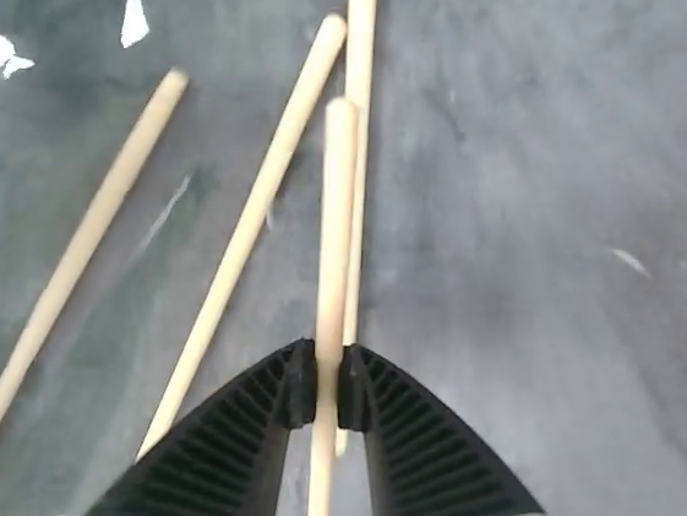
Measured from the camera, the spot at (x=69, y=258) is 5.8 inches away.
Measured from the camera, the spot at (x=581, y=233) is 5.5 inches away.
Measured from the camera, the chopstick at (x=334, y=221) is 4.8 inches away.
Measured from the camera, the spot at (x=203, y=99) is 5.1 inches away.
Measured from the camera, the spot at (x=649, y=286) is 5.8 inches away.
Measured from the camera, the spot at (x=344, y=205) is 4.7 inches away.
